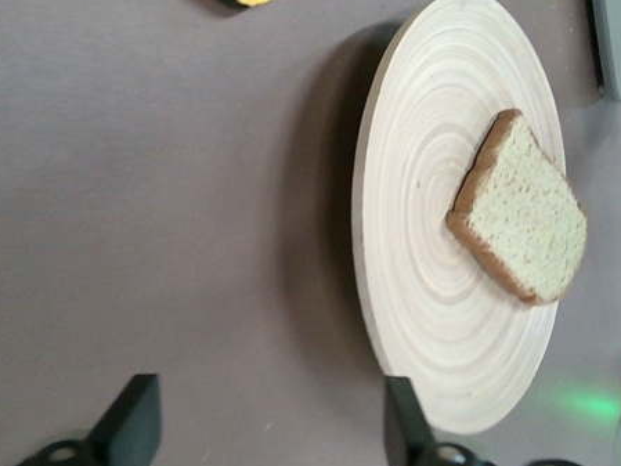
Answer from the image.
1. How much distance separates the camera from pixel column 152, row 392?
approx. 15.3 cm
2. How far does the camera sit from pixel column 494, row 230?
approx. 39.3 cm
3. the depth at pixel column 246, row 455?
approx. 27.4 cm
